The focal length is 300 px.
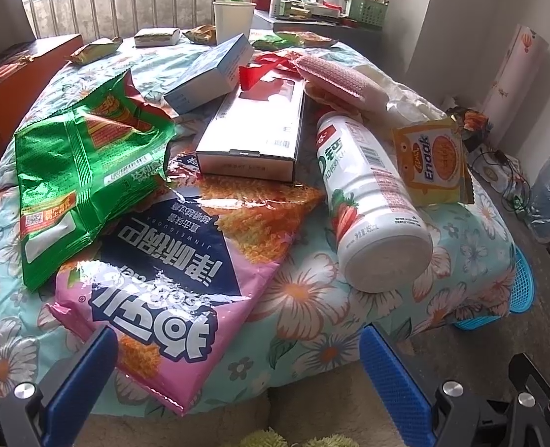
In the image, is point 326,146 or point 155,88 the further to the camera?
point 155,88

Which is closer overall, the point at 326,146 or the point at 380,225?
the point at 380,225

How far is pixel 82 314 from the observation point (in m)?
0.144

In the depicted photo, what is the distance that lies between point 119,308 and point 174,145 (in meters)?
0.182

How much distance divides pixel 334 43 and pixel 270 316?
56.3cm

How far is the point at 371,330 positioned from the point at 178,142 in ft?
0.834

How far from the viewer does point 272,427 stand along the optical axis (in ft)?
0.752

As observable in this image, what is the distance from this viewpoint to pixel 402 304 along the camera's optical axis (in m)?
0.220

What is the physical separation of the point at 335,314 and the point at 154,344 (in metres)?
0.118

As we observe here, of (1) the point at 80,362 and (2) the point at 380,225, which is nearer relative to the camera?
(1) the point at 80,362

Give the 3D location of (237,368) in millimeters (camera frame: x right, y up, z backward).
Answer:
(-22, -90, -173)

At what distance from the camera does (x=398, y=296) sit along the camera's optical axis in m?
0.217

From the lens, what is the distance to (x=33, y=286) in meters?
0.162

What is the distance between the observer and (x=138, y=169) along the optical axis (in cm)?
19.9

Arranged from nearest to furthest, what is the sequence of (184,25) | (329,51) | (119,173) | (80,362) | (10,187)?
(80,362) < (119,173) < (10,187) < (329,51) < (184,25)

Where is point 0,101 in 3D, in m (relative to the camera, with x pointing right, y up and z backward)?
(-0.783, 0.387, -0.558)

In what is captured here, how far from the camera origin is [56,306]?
14.5 cm

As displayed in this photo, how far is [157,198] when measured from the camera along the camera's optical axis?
214mm

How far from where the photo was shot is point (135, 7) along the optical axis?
164.2 centimetres

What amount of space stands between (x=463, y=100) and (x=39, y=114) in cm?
194.7

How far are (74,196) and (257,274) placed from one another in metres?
0.159

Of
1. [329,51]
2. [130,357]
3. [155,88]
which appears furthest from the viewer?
[329,51]

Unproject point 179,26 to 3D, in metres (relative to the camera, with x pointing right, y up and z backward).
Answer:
(-0.690, 1.564, -1.929)
